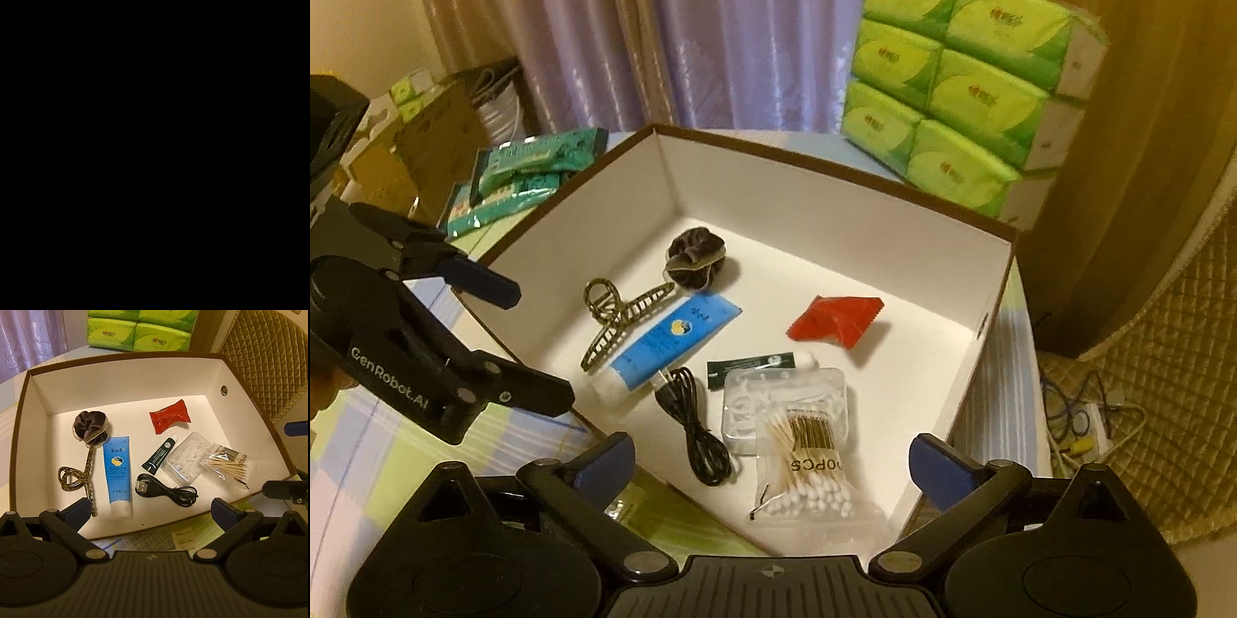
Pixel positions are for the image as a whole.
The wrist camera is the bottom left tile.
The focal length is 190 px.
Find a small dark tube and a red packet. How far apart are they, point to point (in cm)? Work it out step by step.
Small dark tube: at (159, 457), depth ~ 29.9 cm
Red packet: at (170, 416), depth ~ 31.7 cm
Gap across the image ~ 7.2 cm
Depth gap = 31.7 - 29.9 = 1.8 cm
Total distance = sqrt(gap across the image**2 + depth gap**2) = sqrt(7.2**2 + 1.8**2) = 7.4 cm
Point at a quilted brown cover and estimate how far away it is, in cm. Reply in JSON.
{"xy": [272, 363], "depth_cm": 57.2}
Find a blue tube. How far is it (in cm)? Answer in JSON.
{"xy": [117, 475], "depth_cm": 27.0}
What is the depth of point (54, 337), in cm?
97.4
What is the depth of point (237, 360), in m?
0.69
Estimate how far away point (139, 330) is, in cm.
37.3
